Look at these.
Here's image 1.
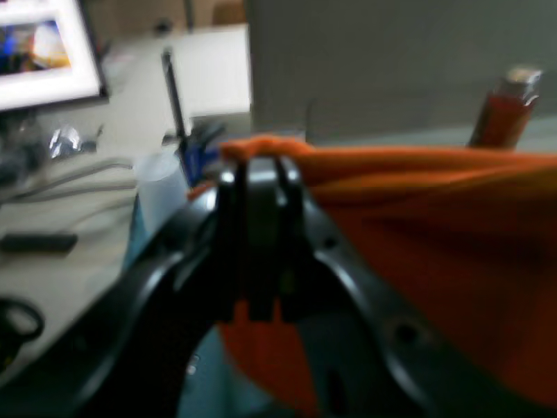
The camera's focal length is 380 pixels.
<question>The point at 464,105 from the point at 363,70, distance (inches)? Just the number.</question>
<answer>7.9</answer>
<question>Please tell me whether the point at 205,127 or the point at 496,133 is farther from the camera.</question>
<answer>point at 205,127</answer>
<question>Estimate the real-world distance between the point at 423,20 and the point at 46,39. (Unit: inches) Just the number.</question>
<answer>20.7</answer>
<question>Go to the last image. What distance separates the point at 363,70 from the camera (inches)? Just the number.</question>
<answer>24.8</answer>
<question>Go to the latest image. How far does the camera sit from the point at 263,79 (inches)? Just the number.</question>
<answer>24.7</answer>
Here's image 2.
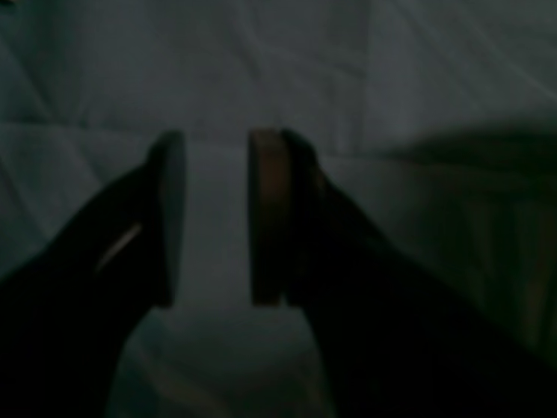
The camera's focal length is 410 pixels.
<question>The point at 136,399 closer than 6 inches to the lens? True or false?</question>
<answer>False.</answer>
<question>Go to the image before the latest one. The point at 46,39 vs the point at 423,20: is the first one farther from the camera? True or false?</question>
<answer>False.</answer>
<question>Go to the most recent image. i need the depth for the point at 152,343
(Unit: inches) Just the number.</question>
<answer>7.2</answer>
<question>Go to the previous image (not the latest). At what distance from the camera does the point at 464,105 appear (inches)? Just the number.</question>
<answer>27.0</answer>
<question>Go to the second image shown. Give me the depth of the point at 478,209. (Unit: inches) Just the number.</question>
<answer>8.0</answer>
